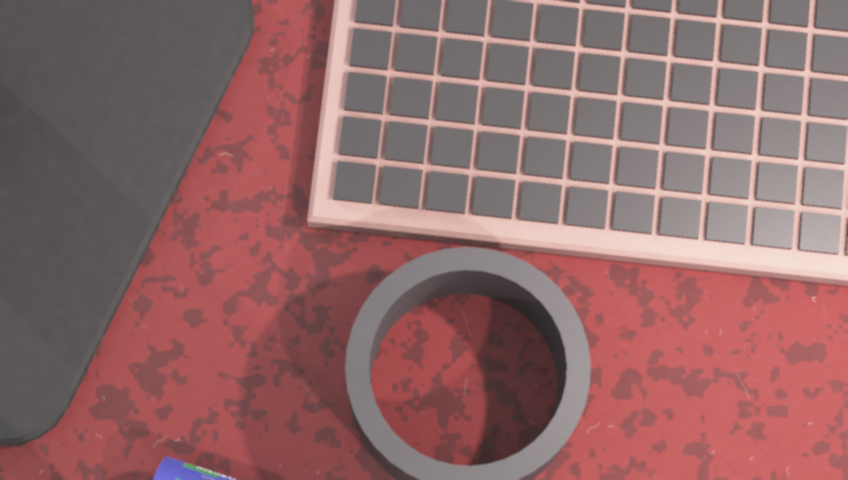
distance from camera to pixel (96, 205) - 861 millimeters
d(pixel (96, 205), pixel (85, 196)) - 6 millimeters
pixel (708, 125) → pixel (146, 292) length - 240 millimeters
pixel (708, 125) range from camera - 868 millimeters
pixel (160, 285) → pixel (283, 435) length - 80 millimeters
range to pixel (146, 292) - 864 millimeters
